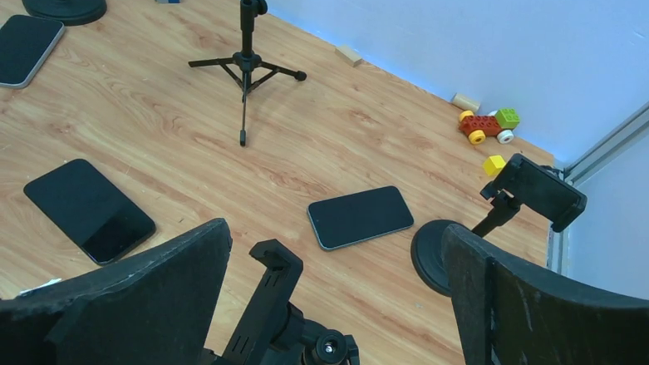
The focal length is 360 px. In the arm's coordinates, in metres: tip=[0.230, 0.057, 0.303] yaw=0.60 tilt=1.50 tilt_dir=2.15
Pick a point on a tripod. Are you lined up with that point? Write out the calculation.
Tripod: at (253, 4)
Spot straight below the gripper: (274, 356)
Error right in the picture ~ -0.090 m
Error up in the picture ~ 0.382 m
Picture right, in the arm's axes = (cos(yaw), sin(yaw)) = (cos(0.60), sin(0.60)) = (0.825, 0.565)
Picture up, in the arm's axes = (-sin(yaw), cos(yaw)) = (-0.565, 0.825)
Move = error right * picture right + error up * picture up = -0.090 * (0.825, 0.565) + 0.382 * (-0.565, 0.825) = (-0.290, 0.264) m
Goal = tip + move = (0.230, 0.057) + (-0.290, 0.264) = (-0.060, 0.321) m
Distance to move = sqrt((-0.290)**2 + 0.264**2) = 0.392 m
Lined up (within 0.02 m)? 0.392 >= 0.02, so no
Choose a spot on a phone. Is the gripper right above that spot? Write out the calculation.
Phone: at (353, 218)
Spot straight below the gripper: (274, 356)
Error right in the picture ~ 0.085 m
Error up in the picture ~ 0.178 m
Picture right, in the arm's axes = (cos(yaw), sin(yaw)) = (cos(0.60), sin(0.60)) = (0.825, 0.565)
Picture up, in the arm's axes = (-sin(yaw), cos(yaw)) = (-0.565, 0.825)
Move = error right * picture right + error up * picture up = 0.085 * (0.825, 0.565) + 0.178 * (-0.565, 0.825) = (-0.030, 0.195) m
Goal = tip + move = (0.230, 0.057) + (-0.030, 0.195) = (0.200, 0.252) m
Distance to move = sqrt((-0.030)**2 + 0.195**2) = 0.197 m
Lined up (within 0.02 m)? 0.197 >= 0.02, so no
